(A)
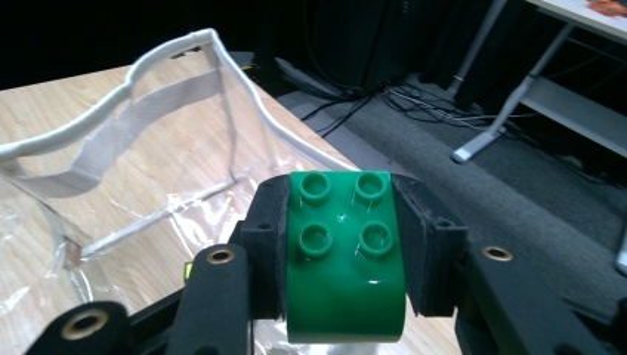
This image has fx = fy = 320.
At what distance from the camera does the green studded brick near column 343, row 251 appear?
8.5 cm
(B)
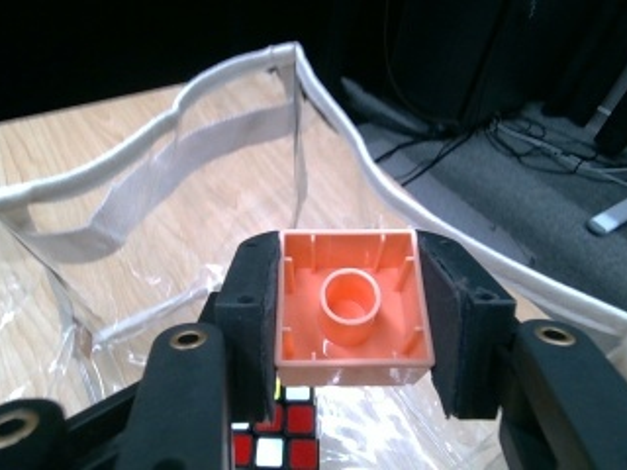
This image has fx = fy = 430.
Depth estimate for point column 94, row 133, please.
49.3 cm
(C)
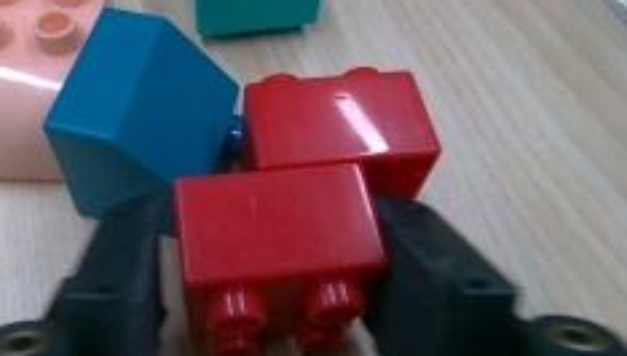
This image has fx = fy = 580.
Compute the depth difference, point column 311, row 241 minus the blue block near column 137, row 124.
-2.0 cm
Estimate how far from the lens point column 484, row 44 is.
16.4 cm
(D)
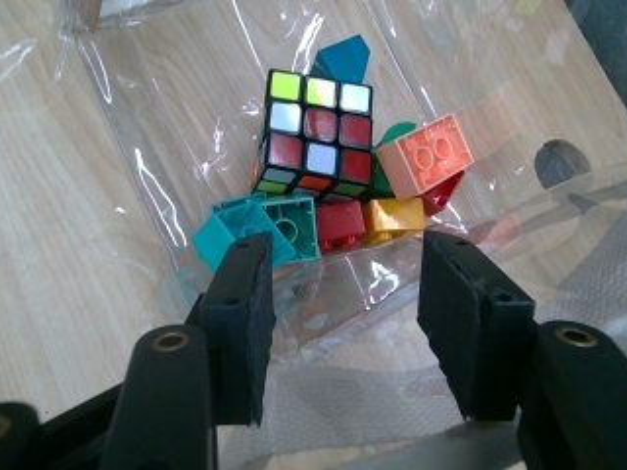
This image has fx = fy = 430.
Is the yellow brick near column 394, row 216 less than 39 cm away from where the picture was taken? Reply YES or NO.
YES
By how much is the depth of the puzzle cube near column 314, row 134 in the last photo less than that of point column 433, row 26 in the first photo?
158.4 cm
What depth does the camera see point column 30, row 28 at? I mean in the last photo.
25.1 cm
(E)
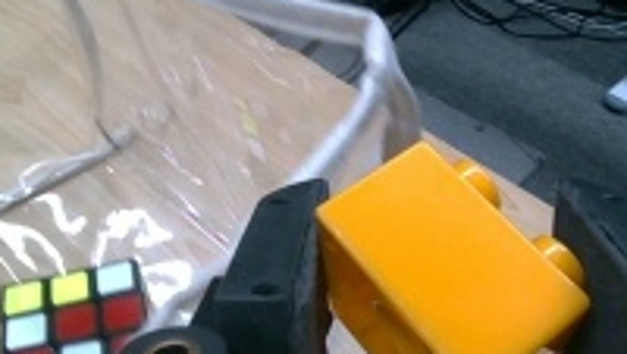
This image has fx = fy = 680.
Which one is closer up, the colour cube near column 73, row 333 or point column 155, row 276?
the colour cube near column 73, row 333
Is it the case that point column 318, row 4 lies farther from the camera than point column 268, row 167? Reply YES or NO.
NO
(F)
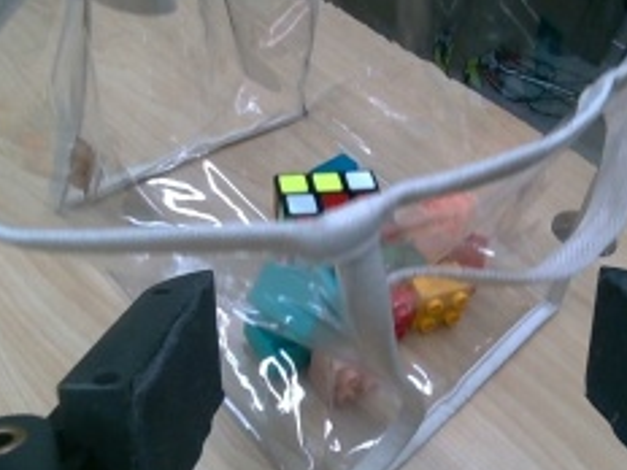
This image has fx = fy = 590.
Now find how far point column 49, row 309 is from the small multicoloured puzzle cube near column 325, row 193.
15.4 cm
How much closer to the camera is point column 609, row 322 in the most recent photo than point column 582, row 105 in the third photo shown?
7.2 cm
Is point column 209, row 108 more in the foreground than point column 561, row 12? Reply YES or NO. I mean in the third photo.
YES
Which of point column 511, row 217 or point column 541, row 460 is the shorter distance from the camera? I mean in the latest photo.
point column 541, row 460
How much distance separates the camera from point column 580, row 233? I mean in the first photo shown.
138.9 cm
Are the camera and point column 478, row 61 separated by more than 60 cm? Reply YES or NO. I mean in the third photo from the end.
NO
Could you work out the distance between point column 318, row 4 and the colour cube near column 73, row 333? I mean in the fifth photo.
17.6 cm
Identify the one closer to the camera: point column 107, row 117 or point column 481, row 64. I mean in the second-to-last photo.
point column 107, row 117
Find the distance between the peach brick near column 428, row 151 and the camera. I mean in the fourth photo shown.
23.9 cm
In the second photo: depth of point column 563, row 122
188.9 cm
